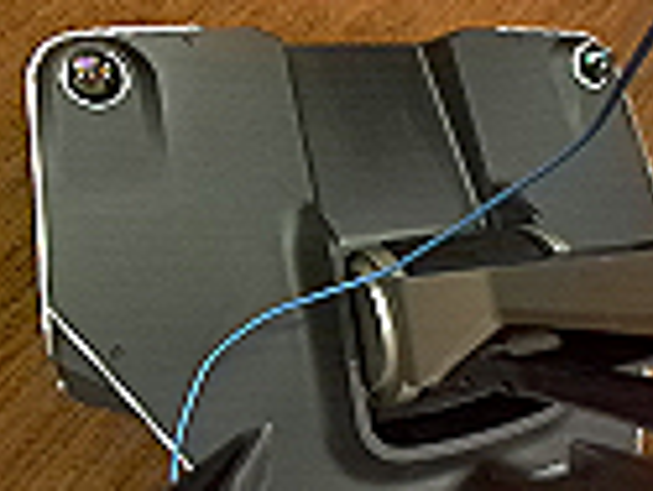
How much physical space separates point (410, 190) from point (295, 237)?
158mm

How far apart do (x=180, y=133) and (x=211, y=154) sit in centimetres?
3.4

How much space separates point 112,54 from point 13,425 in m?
0.491

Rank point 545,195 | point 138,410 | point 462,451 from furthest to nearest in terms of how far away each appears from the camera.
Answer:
1. point 545,195
2. point 462,451
3. point 138,410

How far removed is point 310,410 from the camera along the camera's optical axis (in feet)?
1.266

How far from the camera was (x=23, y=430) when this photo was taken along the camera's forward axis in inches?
24.11

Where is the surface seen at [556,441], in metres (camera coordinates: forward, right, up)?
(0.458, 0.224, -0.191)

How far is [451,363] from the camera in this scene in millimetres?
304

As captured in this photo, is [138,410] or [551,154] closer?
[138,410]

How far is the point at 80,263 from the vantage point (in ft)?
1.276

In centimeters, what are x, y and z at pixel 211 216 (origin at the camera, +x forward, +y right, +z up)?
(41.8, -10.1, 2.5)

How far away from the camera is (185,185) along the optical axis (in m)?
0.420

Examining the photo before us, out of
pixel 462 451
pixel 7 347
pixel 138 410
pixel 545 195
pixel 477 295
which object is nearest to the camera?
pixel 477 295

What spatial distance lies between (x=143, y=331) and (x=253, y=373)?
0.311 feet

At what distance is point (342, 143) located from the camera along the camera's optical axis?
0.509 metres

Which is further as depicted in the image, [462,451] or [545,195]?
[545,195]

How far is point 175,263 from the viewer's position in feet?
1.319

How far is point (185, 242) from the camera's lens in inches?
16.06

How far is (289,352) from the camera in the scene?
394 millimetres

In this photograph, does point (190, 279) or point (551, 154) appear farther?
point (551, 154)

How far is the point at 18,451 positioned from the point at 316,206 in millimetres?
517

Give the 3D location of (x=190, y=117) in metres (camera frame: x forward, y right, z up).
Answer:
(0.436, -0.124, 0.117)

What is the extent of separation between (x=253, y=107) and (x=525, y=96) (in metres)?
0.318
